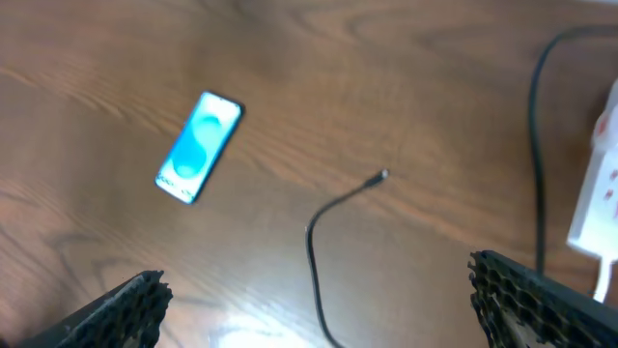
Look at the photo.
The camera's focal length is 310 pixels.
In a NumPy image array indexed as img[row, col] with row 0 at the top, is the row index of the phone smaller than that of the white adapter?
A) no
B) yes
B) yes
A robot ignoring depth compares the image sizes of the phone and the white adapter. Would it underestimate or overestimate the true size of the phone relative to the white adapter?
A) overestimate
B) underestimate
B) underestimate
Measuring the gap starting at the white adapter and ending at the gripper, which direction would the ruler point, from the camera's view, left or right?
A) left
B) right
A) left
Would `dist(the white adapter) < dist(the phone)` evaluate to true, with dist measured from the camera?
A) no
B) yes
B) yes
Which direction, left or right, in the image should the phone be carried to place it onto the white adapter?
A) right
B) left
A) right
